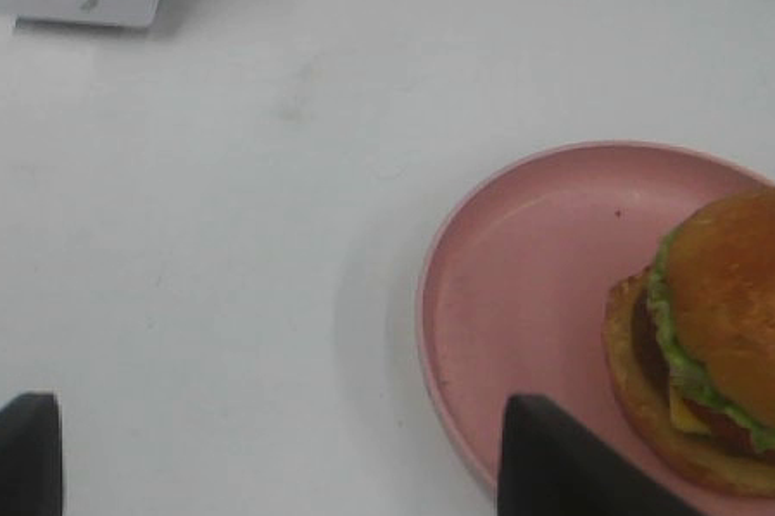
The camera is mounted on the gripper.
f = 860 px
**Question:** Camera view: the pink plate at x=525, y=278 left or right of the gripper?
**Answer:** Should be right.

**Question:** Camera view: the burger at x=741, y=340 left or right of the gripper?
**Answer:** Should be right.

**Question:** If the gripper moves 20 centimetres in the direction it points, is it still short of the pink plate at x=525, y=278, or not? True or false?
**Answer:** True.

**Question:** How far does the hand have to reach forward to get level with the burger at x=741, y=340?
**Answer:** Estimated 0.160 metres.

